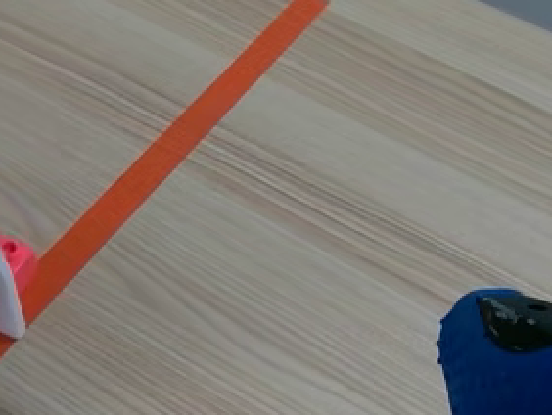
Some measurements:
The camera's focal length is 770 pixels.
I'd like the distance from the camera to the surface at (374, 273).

Approximately 38.7 centimeters

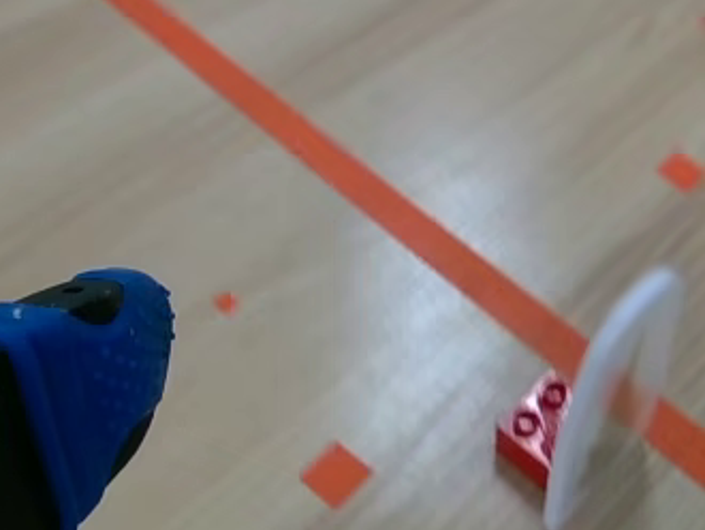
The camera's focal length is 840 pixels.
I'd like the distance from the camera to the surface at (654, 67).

Approximately 42.7 centimeters

